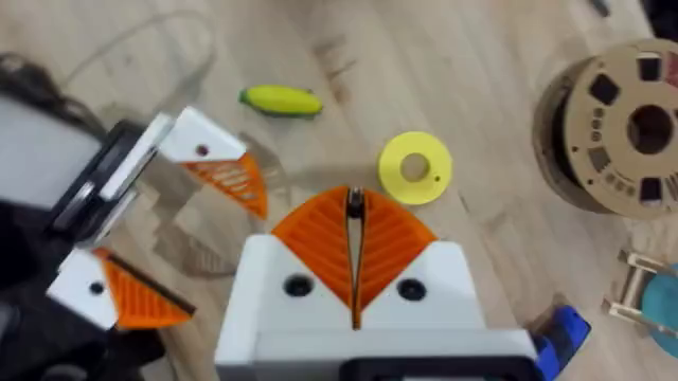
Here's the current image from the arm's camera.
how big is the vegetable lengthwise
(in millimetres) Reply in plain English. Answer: 93mm end to end.
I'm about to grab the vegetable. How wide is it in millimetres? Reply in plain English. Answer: Best guess: 34mm.
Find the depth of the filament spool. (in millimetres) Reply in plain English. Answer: It's roughly 430mm from the lens.
